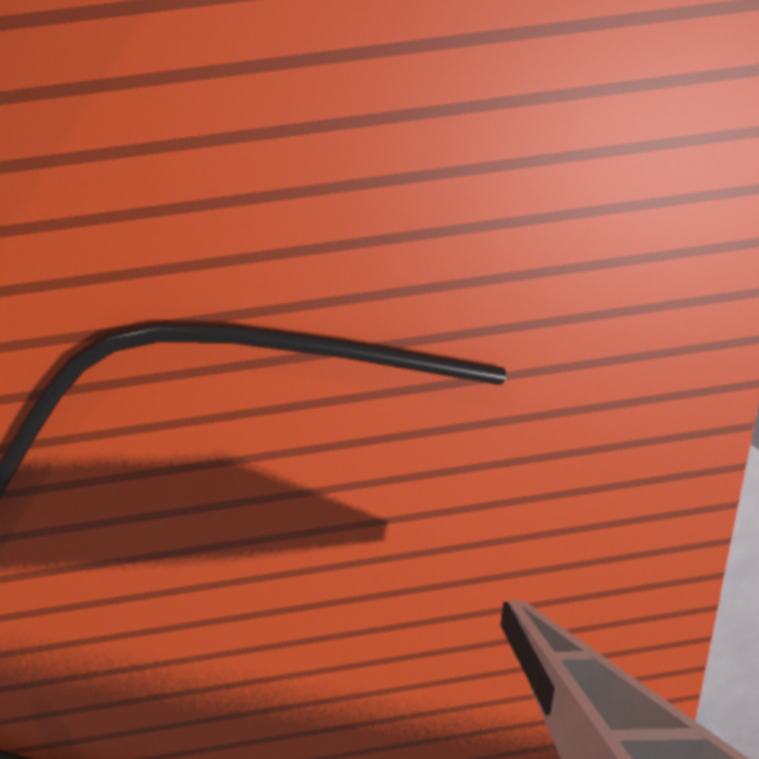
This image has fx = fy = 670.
> What's the offset between my fingertips and pixel <286, 490>, per axis of my own frame? Reply in plain English.
About 0.5 inches to the right, 0.5 inches up and 0.8 inches forward.
> What's the offset between my fingertips and pixel <631, 39>, per axis of my own frame? Reply in plain English.
About 2.7 inches to the right, 3.7 inches up and 0.7 inches forward.
> What's the offset between my fingertips and pixel <740, 396>, per axis of my own frame? Reply in plain English.
About 4.1 inches to the right, 1.2 inches up and 1.0 inches forward.
